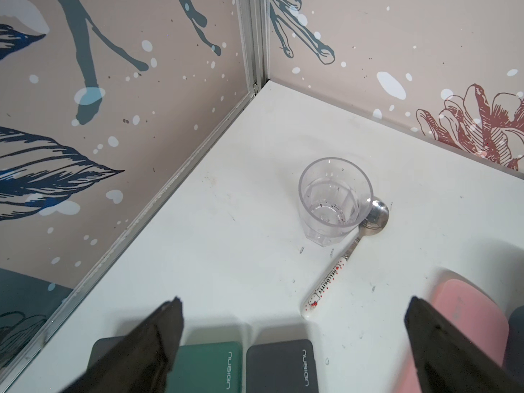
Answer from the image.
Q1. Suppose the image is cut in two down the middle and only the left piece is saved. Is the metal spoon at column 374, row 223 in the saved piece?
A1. no

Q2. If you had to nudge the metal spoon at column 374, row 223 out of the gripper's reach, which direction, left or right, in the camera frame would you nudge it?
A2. right

